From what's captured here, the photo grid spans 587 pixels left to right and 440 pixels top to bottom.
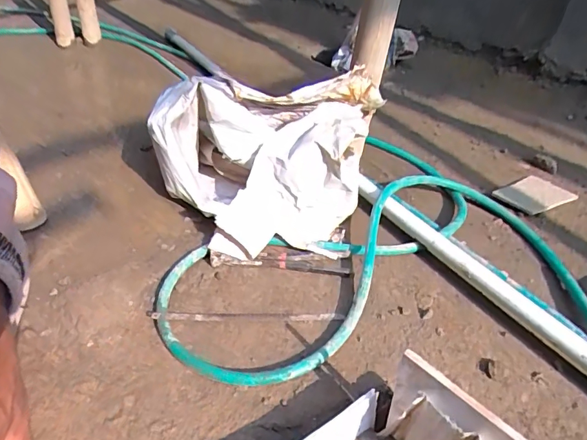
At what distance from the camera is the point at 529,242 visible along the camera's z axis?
35.42 inches

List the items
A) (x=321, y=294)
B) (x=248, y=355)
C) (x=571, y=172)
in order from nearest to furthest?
1. (x=248, y=355)
2. (x=321, y=294)
3. (x=571, y=172)

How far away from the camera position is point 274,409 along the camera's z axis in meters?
0.598

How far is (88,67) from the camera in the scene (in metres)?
1.571

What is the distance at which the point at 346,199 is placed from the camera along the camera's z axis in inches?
34.06

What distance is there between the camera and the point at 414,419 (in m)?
0.523

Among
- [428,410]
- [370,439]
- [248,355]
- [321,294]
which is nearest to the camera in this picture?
[428,410]

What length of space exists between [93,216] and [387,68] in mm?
1218

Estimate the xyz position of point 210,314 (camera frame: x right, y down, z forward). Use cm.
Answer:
(-13.1, 14.9, 70.6)

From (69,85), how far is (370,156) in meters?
1.029

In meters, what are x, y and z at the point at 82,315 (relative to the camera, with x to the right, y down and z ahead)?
(-0.314, 0.142, 0.656)

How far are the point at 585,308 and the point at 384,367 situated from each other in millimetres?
352

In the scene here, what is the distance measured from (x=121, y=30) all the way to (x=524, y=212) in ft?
5.465

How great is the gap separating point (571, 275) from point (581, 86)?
1.034m

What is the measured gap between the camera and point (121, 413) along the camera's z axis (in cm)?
57.1

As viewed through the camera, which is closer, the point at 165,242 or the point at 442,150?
the point at 165,242

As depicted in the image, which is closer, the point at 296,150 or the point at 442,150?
the point at 296,150

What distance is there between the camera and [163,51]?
161.2 cm

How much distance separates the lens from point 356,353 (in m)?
0.679

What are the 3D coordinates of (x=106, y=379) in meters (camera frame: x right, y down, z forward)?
(-0.257, 0.219, 0.606)

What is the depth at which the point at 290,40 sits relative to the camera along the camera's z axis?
181.8cm

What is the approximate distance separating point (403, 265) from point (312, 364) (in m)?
0.286
